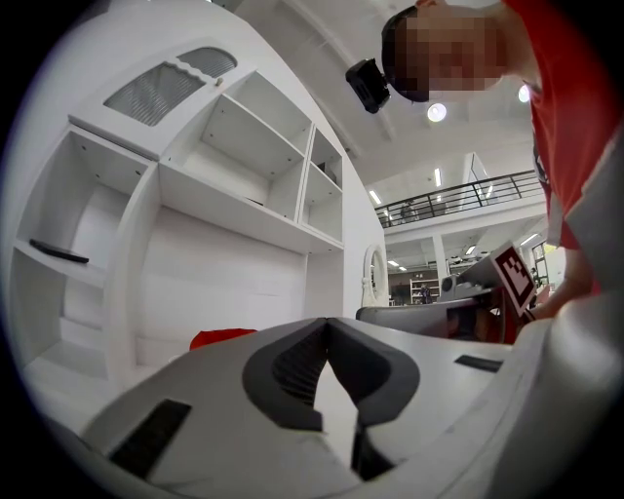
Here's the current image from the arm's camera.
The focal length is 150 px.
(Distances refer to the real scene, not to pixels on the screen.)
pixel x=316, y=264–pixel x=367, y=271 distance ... 79.9 cm
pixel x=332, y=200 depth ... 73.1 cm
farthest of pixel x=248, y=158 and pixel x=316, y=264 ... pixel x=316, y=264
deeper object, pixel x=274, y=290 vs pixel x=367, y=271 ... pixel x=367, y=271
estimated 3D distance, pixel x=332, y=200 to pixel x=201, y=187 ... 58.4 cm
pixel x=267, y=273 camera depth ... 61.8 cm
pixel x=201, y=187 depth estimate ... 27.2 cm
